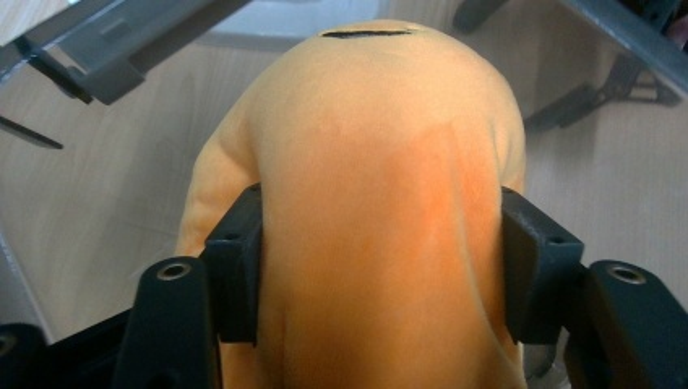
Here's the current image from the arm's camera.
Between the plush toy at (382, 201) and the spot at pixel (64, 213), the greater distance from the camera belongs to the spot at pixel (64, 213).
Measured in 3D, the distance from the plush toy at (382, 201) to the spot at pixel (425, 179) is 0.011 meters.
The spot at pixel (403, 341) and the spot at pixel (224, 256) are 0.042 meters apart.
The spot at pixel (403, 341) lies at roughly 0.075 meters from the camera.
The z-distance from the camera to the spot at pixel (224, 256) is 0.073 meters.
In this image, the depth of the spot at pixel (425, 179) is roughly 0.080 meters.
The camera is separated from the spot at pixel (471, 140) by 0.086 meters.
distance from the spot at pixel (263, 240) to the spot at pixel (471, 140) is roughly 0.056 meters
